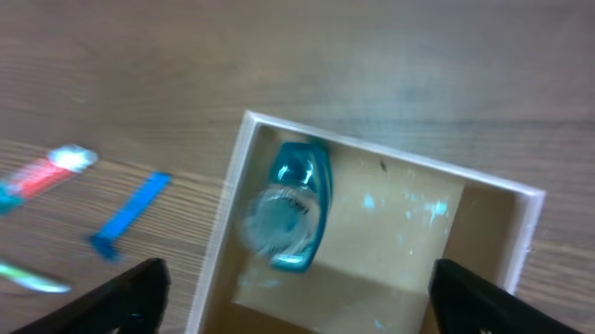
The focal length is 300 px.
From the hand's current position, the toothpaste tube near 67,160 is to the left.
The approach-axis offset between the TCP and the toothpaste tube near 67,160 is 216 millimetres.
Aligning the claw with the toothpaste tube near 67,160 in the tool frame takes 242 millimetres to the left and 55 millimetres down.
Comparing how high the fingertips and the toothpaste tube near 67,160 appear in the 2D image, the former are lower.
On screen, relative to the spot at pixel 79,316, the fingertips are higher.
